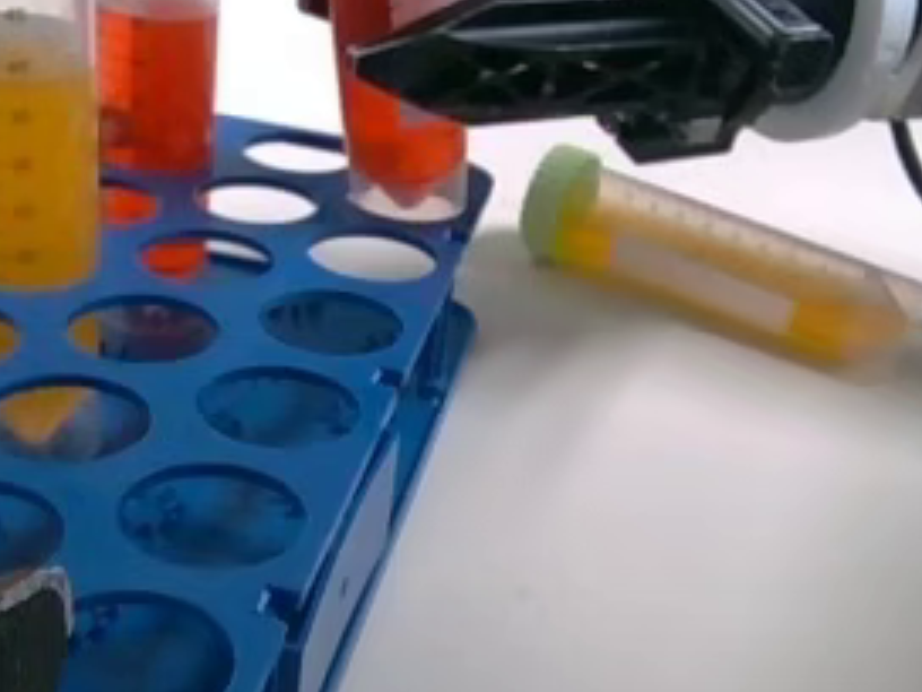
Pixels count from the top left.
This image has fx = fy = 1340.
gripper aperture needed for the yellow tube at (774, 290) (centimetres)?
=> 3 cm
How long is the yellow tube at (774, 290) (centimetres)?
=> 12 cm
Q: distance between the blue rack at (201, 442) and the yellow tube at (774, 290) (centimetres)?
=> 22 cm
